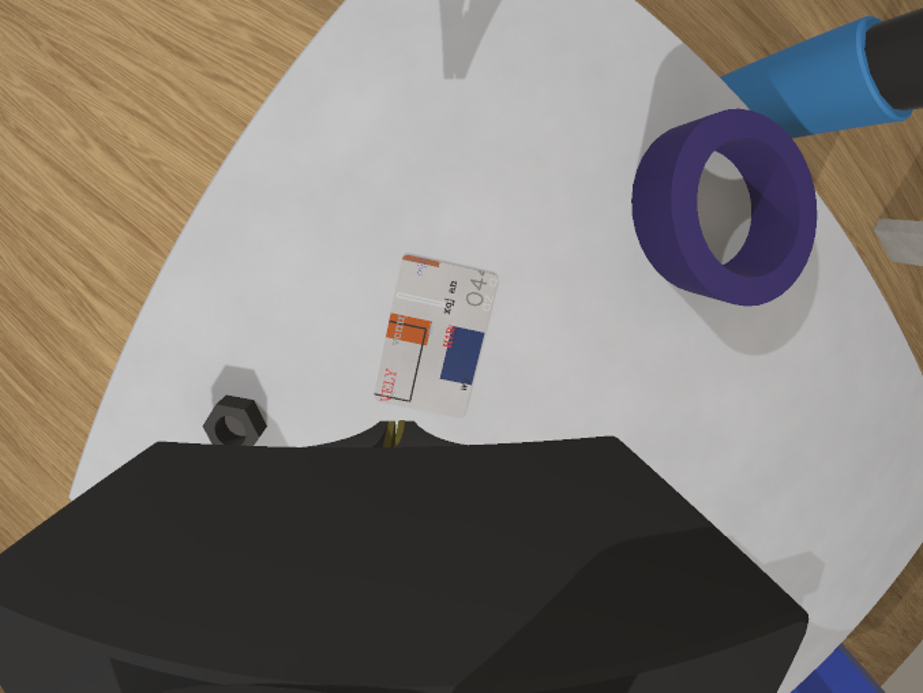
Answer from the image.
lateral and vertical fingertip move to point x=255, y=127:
8.7 cm left / 13.4 cm up
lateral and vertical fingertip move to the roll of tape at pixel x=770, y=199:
22.0 cm right / 10.0 cm up
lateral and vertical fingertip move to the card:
1.4 cm right / 1.4 cm up
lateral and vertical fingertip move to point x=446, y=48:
2.1 cm right / 17.7 cm up
